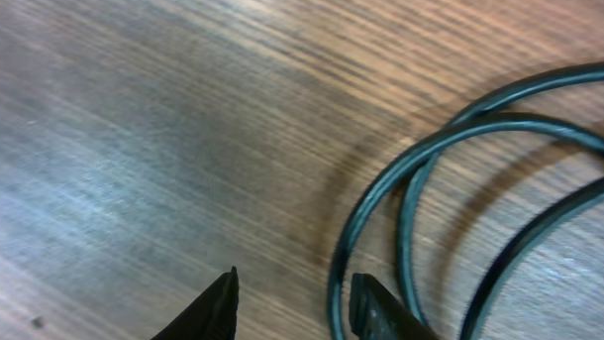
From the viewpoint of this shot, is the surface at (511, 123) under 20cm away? Yes.
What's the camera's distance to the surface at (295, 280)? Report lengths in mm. Maybe 119mm.
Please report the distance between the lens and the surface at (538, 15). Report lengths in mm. The depth is 96mm.
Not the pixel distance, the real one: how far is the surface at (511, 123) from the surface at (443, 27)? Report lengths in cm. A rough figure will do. I get 4cm.
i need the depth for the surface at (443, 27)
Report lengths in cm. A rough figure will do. About 10cm.
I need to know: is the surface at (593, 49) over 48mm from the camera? Yes.
